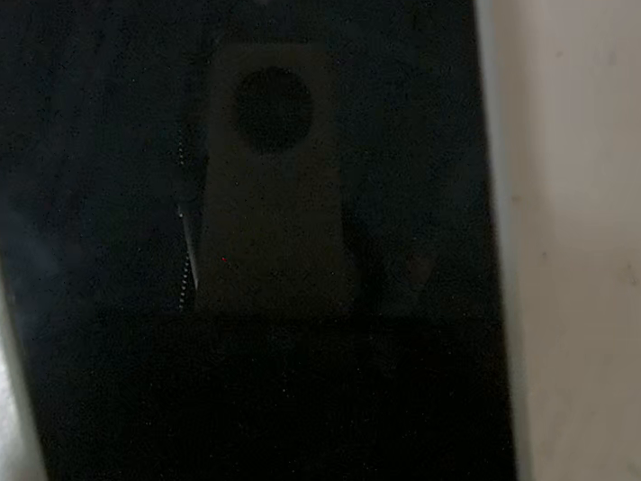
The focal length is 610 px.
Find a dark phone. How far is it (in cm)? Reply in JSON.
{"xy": [223, 102], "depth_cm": 8.6}
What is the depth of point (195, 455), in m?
0.094
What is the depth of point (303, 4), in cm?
8.3
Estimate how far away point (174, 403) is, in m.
0.093
